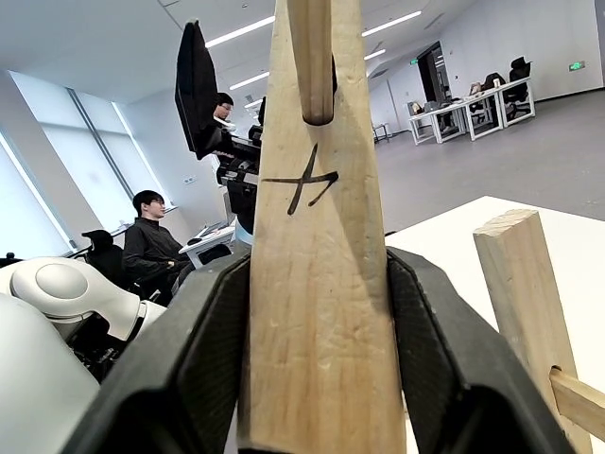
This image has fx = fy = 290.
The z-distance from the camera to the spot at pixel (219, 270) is 7.7 centimetres.
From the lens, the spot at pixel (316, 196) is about 9.4 centimetres away.
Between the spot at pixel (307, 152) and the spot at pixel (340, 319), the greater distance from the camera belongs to the spot at pixel (307, 152).
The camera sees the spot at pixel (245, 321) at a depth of 8.4 centimetres.
